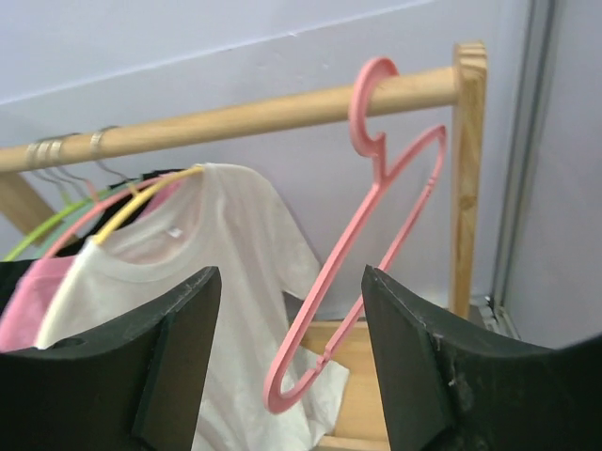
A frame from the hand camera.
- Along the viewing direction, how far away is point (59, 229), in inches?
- Point (59, 229) sits about 15.8 in away.
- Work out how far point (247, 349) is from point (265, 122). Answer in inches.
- Best guess: 14.6 in.
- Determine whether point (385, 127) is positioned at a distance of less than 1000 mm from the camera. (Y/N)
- Y
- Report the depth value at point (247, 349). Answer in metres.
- That's 0.561 m.
